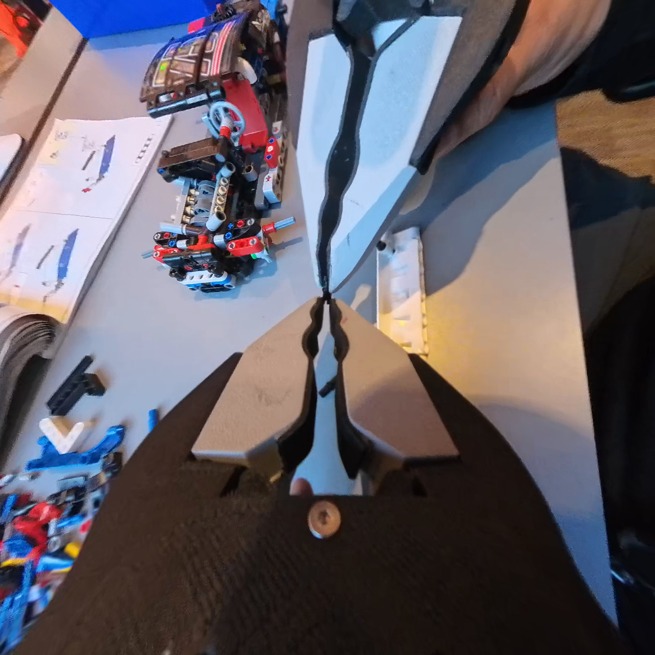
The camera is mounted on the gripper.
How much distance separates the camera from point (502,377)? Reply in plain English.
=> I'd estimate 144 mm.
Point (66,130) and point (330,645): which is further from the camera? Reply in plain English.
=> Point (66,130) is the farther one.
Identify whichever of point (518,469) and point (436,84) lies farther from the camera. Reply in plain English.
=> Looks like point (436,84).
